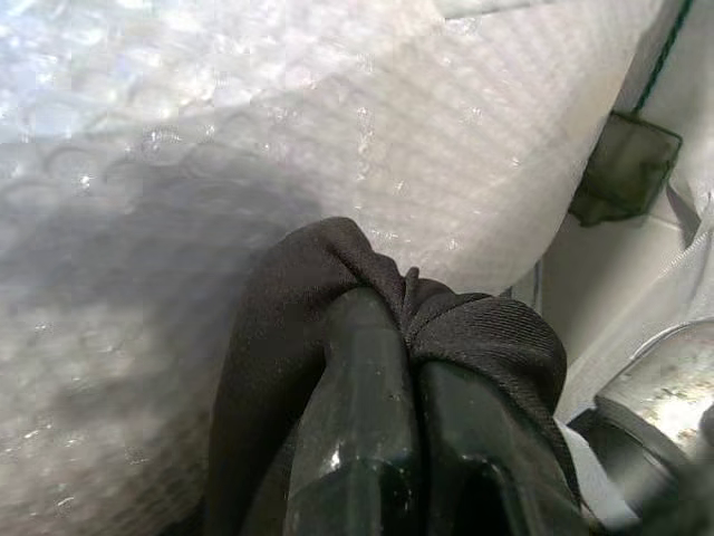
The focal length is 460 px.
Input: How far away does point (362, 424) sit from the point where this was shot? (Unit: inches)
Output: 2.3 in or so.
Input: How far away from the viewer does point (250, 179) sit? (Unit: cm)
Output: 11.1 cm from the camera.
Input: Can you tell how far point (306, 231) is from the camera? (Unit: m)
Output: Its depth is about 0.102 m.
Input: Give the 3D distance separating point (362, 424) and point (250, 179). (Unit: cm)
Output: 7.3 cm
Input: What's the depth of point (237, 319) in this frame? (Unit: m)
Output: Approximately 0.104 m.
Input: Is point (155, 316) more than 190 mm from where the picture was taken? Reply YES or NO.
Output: NO
